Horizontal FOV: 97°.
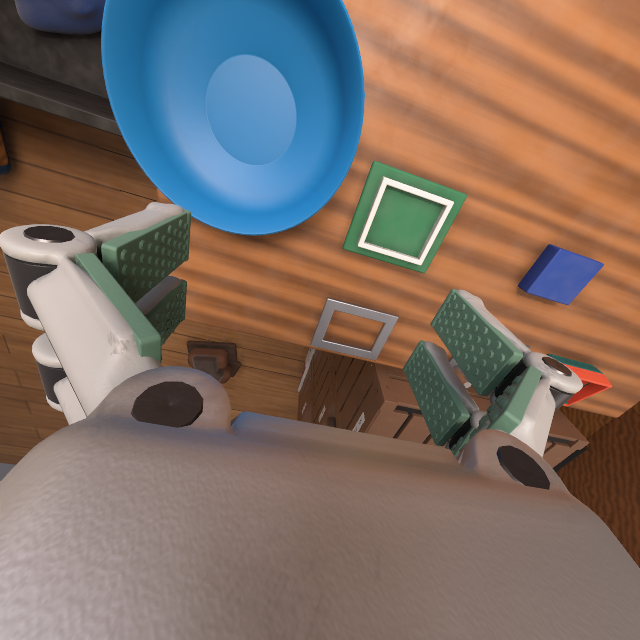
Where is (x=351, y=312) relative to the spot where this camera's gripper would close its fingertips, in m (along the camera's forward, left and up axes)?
(0.381, -0.060, 0.006)

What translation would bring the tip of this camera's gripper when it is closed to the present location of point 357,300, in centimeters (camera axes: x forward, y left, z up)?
(37.7, -7.0, 2.7)

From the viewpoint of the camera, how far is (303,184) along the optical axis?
0.378 metres

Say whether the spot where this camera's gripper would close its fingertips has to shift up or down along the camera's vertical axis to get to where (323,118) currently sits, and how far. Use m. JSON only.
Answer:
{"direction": "up", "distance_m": 0.239}

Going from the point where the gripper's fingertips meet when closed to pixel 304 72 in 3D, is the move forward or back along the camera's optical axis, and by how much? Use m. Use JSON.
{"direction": "forward", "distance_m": 0.195}

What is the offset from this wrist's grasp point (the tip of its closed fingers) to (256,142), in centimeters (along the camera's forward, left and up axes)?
(23.9, 8.1, 22.5)

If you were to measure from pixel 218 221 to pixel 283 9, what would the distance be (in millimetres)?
226

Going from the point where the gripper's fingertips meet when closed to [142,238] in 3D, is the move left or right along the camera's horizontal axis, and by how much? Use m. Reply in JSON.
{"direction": "left", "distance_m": 0.047}

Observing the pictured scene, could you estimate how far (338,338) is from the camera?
551mm

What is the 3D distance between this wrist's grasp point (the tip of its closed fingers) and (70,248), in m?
0.086

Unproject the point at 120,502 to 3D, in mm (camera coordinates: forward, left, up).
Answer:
(26, 18, -17)

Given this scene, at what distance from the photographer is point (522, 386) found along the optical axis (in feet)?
0.234

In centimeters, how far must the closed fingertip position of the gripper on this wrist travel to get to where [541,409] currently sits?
8.8

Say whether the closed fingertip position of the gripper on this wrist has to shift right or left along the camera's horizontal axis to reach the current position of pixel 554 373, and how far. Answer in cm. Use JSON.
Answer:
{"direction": "right", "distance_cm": 7.0}

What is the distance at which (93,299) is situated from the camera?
0.167 feet

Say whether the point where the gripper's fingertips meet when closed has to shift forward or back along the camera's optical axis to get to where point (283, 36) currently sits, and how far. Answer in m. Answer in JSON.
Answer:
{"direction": "forward", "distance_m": 0.177}

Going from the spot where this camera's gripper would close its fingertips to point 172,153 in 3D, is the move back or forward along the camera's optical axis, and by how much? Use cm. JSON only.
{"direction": "forward", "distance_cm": 22.1}

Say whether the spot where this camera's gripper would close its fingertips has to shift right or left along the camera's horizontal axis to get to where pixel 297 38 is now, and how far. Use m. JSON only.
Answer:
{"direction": "left", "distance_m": 0.022}

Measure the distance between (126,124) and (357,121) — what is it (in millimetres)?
247

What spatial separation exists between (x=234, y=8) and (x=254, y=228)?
21.8 centimetres
